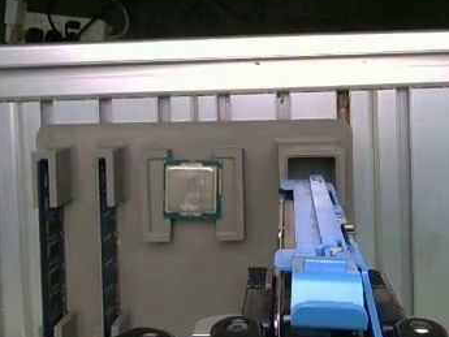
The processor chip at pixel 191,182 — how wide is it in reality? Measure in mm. The span of the processor chip at pixel 191,182 from edge to edge is 35 millimetres.
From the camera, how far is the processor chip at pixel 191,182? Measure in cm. From where the picture was taken, the processor chip at pixel 191,182 is about 33 centimetres away.
